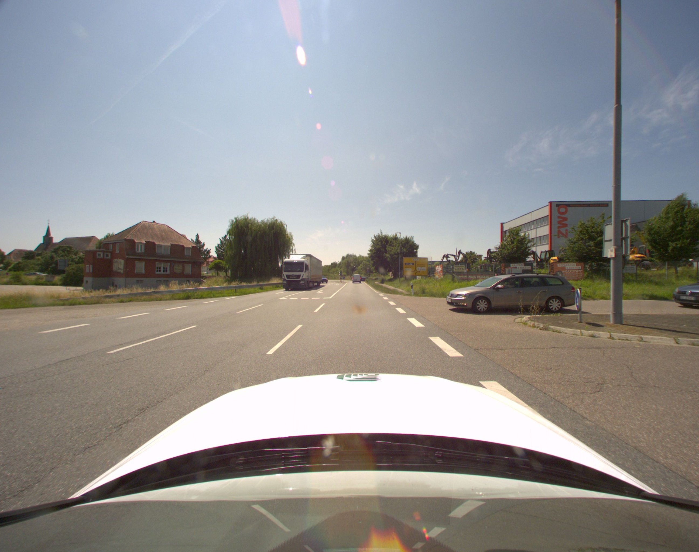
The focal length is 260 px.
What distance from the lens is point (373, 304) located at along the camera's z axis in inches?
518

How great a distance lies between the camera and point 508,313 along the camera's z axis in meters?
9.66

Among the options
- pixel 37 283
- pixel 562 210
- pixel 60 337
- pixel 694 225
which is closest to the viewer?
pixel 60 337

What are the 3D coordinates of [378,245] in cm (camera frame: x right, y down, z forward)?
(530, -635, 5737)

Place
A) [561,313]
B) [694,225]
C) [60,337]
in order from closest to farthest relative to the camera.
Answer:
[60,337] → [561,313] → [694,225]

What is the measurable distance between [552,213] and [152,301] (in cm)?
5796

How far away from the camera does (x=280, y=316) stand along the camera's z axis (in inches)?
387

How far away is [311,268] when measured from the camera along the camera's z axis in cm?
3091

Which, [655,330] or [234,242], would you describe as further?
[234,242]

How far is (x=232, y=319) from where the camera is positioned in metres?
9.28

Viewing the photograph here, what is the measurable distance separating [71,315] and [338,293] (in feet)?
48.9

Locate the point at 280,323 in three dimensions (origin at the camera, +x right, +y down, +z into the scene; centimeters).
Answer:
(-237, 156, 837)

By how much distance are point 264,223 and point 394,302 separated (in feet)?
146

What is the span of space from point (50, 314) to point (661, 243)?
46681 mm

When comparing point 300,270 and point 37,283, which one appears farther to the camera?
point 37,283

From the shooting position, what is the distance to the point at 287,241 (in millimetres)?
52590

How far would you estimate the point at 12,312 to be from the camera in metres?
13.6

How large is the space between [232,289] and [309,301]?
40.6 feet

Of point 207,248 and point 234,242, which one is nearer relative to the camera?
point 234,242

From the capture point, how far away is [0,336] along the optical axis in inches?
280

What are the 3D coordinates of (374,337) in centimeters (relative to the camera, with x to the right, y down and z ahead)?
(50, 150, 635)

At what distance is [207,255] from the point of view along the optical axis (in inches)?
2759

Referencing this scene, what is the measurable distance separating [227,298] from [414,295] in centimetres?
1288
